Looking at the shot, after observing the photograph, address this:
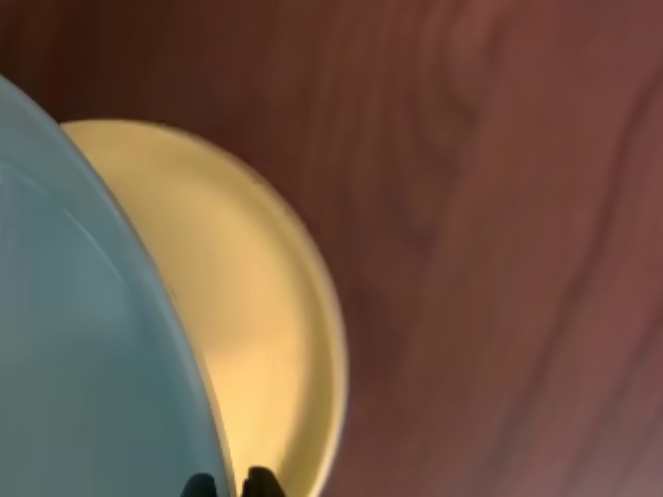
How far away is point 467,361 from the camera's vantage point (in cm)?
23.7

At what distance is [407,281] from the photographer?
0.243 m

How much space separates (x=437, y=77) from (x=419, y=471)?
0.145 metres

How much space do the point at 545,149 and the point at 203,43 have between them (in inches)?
5.40

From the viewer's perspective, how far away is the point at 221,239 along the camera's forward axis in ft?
0.807

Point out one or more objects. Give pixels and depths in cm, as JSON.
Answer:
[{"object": "yellow plate", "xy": [261, 309], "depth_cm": 24.0}]

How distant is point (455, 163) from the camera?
252 millimetres

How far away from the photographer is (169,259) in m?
0.245

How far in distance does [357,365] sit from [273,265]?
0.157 feet

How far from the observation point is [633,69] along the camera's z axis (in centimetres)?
25.7

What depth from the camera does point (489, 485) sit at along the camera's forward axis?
22.8 cm

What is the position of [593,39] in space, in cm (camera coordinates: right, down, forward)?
(9.3, -7.5, 26.0)

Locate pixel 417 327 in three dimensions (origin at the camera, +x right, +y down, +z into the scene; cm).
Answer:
(3.0, 2.8, 23.9)

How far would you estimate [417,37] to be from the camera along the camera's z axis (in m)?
0.263

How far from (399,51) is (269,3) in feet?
0.184
